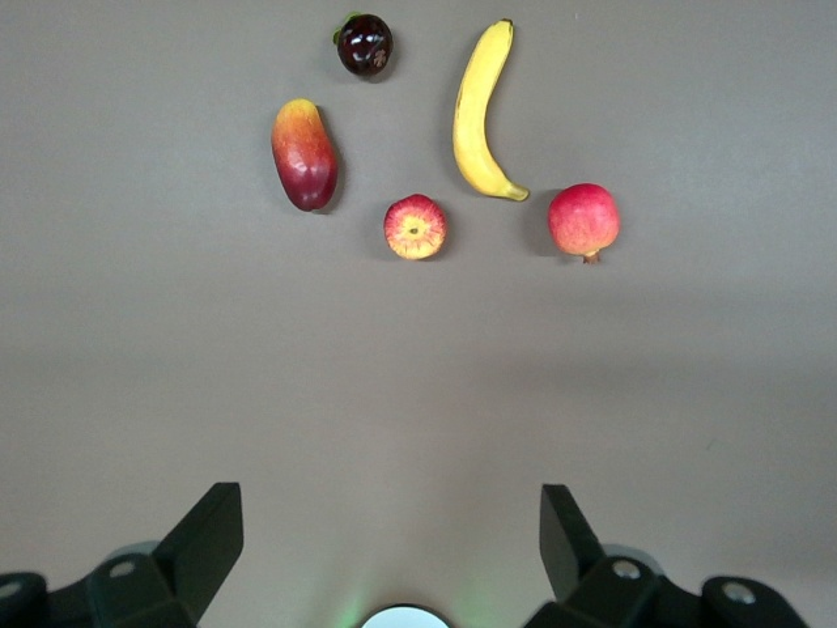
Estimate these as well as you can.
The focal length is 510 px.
- Hey, the place where the apple seen at <413, 221> is: how would the banana seen at <480, 170> have to move to get there, in the camera's left/right, up/down and forward/back? Give it in metres.
= left by 0.074; down by 0.060; back by 0.014
- in the frame, does the pomegranate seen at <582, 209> sit left or right of the dark rounded fruit seen at <364, 38>?
= right
- Is the pomegranate too wide to fit between gripper fingers opened all the way to 0.2 meters? (yes/no)
= No
- Quick check: is the apple less than 0.05 meters wide? (yes/no)
= No
